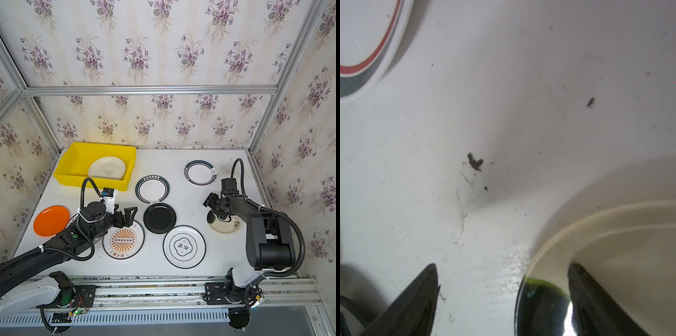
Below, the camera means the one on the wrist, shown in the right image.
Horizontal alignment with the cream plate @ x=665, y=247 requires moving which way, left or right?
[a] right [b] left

[a] right

